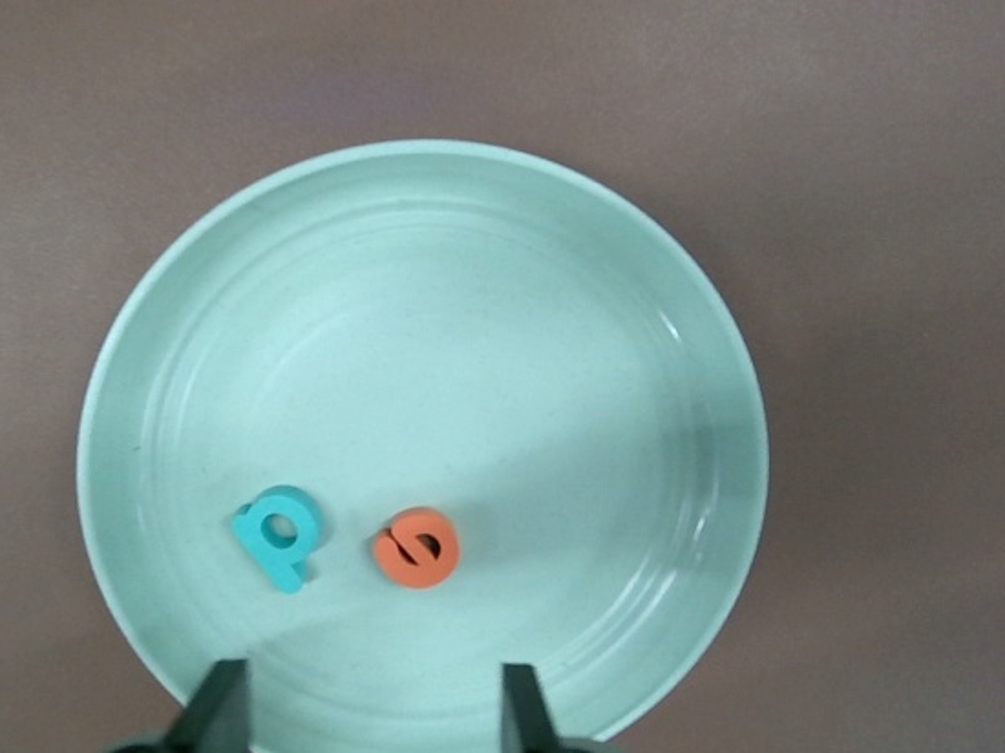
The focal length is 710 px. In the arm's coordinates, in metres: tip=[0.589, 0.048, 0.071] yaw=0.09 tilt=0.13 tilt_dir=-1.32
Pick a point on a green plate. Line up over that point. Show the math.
Green plate: pixel (603, 329)
Spot straight below the gripper: (384, 577)
Error right in the picture: about 0.066 m
Error up in the picture: about 0.078 m
Picture right, in the arm's axes = (cos(yaw), sin(yaw)) = (cos(0.09), sin(0.09)) = (0.996, 0.090)
Picture up, in the arm's axes = (-sin(yaw), cos(yaw)) = (-0.090, 0.996)
Move = error right * picture right + error up * picture up = 0.066 * (0.996, 0.090) + 0.078 * (-0.090, 0.996) = (0.059, 0.084) m
New position = tip + move = (0.589, 0.048) + (0.059, 0.084) = (0.648, 0.132) m
Distance to move = sqrt(0.059^2 + 0.084^2) = 0.103 m
Lined up to begin with (within 0.02 m)? 0.103 >= 0.02, so no
